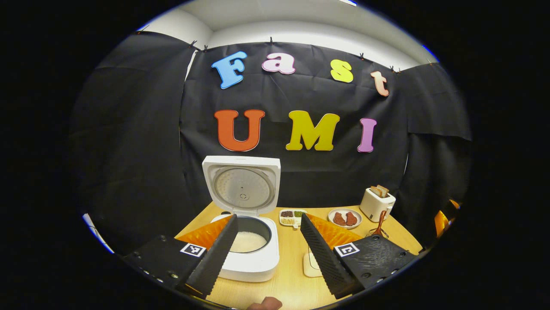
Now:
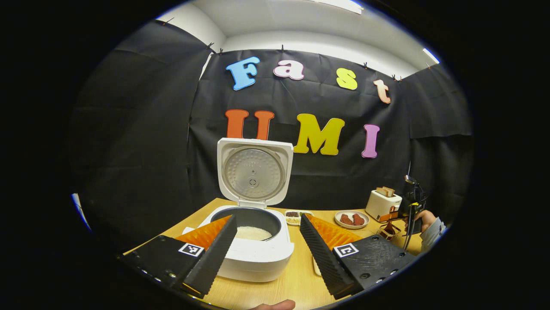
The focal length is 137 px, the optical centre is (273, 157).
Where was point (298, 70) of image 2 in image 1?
[288, 64]
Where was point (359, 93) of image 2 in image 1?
[355, 85]
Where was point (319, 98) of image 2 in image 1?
[311, 93]
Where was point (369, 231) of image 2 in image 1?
[361, 231]
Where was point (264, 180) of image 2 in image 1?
[254, 194]
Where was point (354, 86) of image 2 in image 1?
[349, 78]
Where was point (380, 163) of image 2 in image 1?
[376, 157]
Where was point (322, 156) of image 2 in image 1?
[316, 152]
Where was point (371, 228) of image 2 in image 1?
[364, 228]
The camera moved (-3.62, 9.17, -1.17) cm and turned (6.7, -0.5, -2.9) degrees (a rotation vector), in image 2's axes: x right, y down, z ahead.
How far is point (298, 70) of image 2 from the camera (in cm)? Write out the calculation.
In image 1: (288, 64)
Lens distortion: too large to triangulate
Depth ≈ 76.7 cm
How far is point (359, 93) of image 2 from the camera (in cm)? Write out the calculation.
In image 1: (355, 85)
Lens distortion: too large to triangulate
Depth ≈ 76.6 cm
